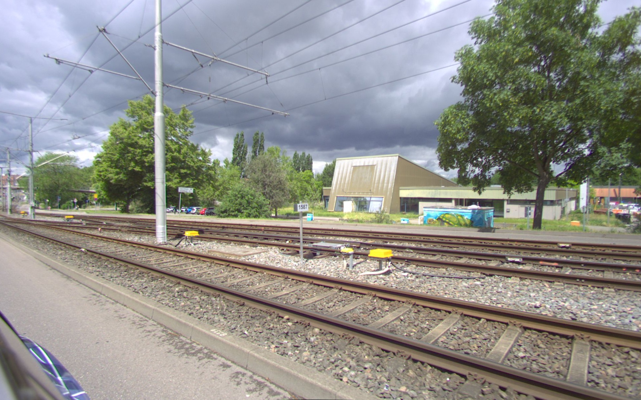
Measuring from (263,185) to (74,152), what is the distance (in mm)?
23046

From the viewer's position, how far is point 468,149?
15.5 meters

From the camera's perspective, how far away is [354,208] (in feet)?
198

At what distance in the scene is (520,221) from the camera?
38354mm

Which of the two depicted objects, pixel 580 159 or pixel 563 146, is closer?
pixel 580 159

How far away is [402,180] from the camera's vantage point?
5783 cm

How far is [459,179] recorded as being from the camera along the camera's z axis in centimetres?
1789

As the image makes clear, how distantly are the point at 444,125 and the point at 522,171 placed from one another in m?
4.32

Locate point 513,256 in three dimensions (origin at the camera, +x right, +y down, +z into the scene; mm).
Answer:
(4425, 1248, 7435)

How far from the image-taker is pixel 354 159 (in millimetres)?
62355

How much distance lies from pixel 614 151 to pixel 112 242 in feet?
63.8

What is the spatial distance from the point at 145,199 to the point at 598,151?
45.5 meters

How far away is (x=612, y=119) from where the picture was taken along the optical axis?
12.5 metres

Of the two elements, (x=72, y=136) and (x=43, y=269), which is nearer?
(x=43, y=269)

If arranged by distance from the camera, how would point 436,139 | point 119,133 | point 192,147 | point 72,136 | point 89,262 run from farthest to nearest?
point 192,147, point 119,133, point 72,136, point 436,139, point 89,262

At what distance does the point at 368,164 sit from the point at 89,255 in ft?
175

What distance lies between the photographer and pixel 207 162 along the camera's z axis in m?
44.3

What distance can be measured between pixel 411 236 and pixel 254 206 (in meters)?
19.1

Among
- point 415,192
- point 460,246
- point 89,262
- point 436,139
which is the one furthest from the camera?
point 415,192

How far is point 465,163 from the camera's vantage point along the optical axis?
50.6ft

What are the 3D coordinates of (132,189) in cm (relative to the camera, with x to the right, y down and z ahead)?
(-2786, -144, 5057)

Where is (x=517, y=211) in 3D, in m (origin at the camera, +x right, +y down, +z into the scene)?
(27.74, 1.72, 45.67)

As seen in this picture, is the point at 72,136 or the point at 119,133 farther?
the point at 119,133
